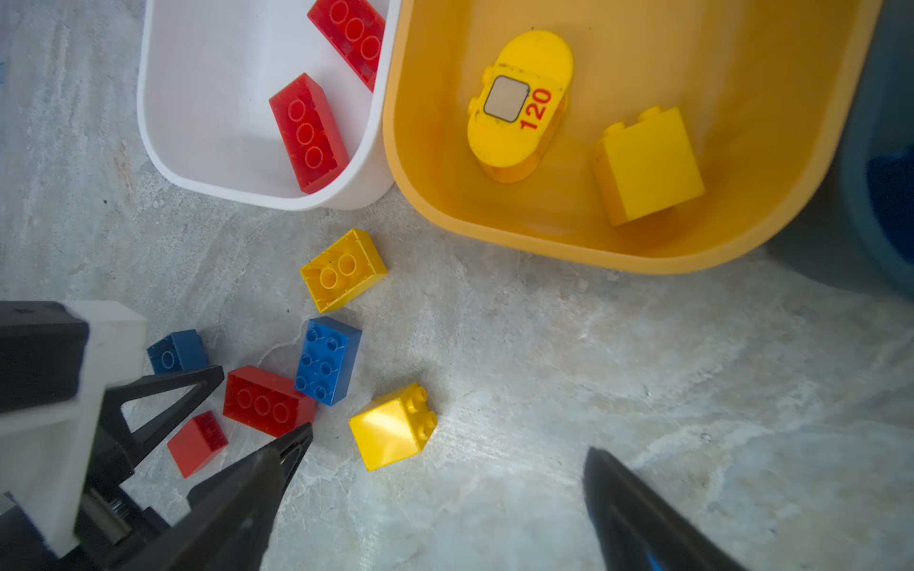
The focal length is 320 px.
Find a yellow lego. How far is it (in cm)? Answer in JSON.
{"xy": [648, 165], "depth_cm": 14.5}
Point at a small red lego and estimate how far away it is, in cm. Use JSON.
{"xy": [198, 442], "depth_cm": 25.4}
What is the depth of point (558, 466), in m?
0.193
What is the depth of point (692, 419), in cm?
17.3
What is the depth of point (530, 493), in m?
0.198
